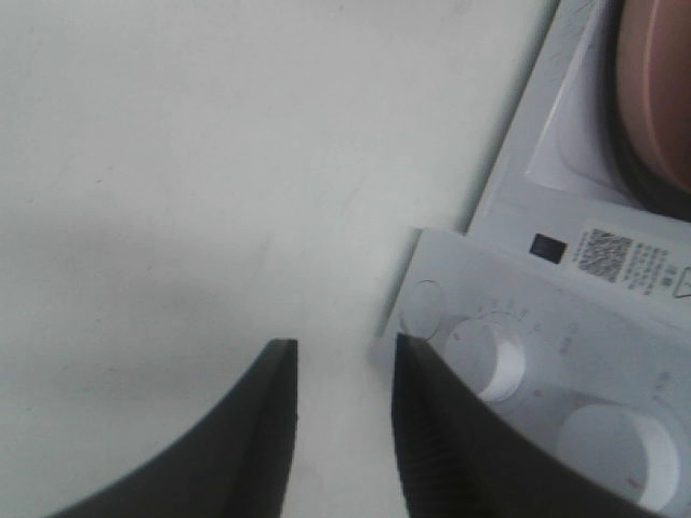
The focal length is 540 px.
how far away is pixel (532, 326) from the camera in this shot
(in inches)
10.1 in
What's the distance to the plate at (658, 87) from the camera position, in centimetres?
32.1 cm
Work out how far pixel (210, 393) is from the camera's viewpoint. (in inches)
12.9 in
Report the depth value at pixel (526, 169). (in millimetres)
289 mm
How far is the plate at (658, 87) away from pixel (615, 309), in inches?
6.8 in
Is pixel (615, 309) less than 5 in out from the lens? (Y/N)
N
